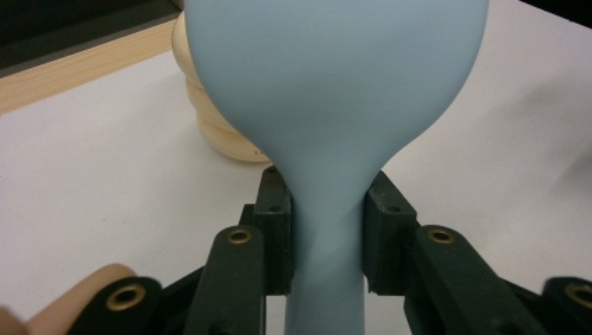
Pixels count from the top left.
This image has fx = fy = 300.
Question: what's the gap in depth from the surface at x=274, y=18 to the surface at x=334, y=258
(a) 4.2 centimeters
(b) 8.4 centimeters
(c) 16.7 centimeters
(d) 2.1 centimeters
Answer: d

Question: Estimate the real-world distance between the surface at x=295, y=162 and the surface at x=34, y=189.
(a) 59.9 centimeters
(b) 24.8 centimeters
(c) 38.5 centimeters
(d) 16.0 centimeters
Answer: b

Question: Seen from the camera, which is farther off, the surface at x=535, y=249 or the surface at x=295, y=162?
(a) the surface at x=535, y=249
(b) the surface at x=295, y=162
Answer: a

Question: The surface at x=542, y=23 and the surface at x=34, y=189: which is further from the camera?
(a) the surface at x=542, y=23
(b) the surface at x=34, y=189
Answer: a

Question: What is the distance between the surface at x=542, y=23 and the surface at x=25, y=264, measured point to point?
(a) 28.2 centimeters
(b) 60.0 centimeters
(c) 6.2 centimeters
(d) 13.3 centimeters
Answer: b

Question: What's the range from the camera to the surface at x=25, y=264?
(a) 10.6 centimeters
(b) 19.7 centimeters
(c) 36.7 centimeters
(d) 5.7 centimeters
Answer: b

